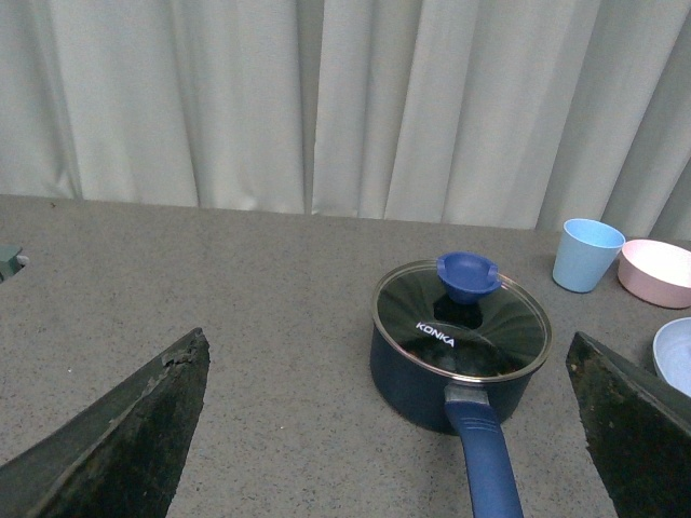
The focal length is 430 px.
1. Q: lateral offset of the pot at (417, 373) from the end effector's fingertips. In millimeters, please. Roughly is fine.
51 mm right.
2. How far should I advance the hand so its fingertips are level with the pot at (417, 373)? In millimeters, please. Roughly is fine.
Approx. 189 mm.
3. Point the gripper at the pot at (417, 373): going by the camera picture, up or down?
Down.
